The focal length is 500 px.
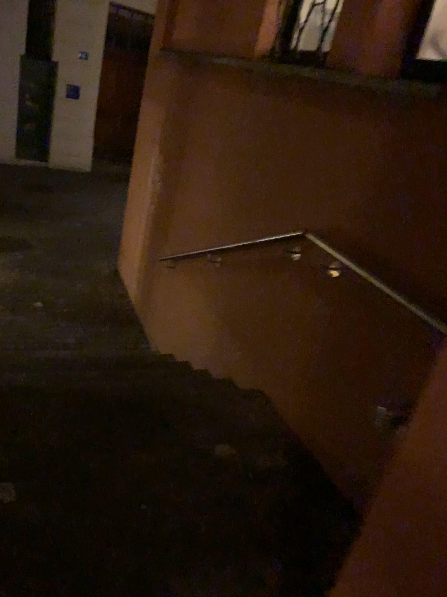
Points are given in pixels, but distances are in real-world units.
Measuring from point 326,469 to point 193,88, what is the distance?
295 centimetres

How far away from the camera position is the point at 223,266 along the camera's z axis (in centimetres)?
310

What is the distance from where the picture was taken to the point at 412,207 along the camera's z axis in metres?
1.69

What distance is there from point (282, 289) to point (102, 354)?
1.71m

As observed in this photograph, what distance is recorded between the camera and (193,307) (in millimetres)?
3523

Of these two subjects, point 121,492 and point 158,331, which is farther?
point 158,331

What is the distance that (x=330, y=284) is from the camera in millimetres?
2076

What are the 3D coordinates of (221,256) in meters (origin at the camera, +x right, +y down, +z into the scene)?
(-0.01, -0.22, 3.12)

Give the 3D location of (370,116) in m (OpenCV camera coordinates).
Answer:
(0.57, -0.68, 1.92)

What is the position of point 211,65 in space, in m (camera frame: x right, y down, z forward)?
(-0.07, -1.56, 3.42)

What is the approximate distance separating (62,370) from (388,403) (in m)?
2.01

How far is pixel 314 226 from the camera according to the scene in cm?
223

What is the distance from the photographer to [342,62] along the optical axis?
229cm

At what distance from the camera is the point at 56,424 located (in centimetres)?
202

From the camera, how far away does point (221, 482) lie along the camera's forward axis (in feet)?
6.19

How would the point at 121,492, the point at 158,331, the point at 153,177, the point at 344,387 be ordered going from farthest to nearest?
the point at 153,177 > the point at 158,331 > the point at 344,387 > the point at 121,492

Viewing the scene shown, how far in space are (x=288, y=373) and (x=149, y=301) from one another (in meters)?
2.40

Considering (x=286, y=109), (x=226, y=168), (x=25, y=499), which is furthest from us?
(x=226, y=168)

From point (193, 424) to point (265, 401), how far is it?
457 mm

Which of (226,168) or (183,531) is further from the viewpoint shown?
(226,168)

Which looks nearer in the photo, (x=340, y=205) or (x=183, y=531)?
(x=183, y=531)

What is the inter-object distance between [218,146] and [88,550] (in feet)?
8.29

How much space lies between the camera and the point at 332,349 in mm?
2037
